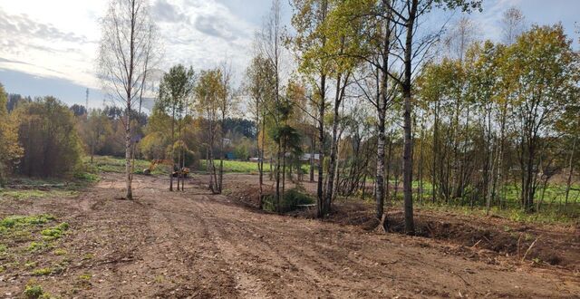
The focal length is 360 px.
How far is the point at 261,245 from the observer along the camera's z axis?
9.14 m

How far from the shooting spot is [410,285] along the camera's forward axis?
245 inches

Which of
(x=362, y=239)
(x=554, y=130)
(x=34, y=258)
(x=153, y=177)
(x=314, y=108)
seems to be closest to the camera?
(x=34, y=258)

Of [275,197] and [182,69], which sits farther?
[182,69]

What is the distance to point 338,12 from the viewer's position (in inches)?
444

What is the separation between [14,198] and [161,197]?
310 inches

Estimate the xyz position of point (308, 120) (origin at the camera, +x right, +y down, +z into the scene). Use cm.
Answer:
(166, -255, 3188)

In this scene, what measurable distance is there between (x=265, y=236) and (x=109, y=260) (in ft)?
13.8

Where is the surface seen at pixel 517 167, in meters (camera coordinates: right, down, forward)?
(15.78, 1.23, 24.84)

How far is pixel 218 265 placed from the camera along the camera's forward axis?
7324mm

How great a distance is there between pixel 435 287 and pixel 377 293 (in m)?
1.11

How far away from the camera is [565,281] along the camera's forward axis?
6.54 metres

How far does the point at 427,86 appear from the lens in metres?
21.0

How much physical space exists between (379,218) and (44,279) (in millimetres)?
10399

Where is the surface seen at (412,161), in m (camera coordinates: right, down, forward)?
(9.71, 0.97, 28.25)

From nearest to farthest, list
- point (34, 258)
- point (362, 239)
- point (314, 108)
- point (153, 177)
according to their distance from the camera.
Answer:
point (34, 258)
point (362, 239)
point (314, 108)
point (153, 177)

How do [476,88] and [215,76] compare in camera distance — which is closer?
[476,88]

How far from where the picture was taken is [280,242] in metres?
9.57

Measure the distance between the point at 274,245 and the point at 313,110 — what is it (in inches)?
771

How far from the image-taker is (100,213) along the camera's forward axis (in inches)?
566

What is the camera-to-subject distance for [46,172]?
29609 mm

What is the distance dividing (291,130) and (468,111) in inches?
464

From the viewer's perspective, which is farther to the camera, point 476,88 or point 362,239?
point 476,88
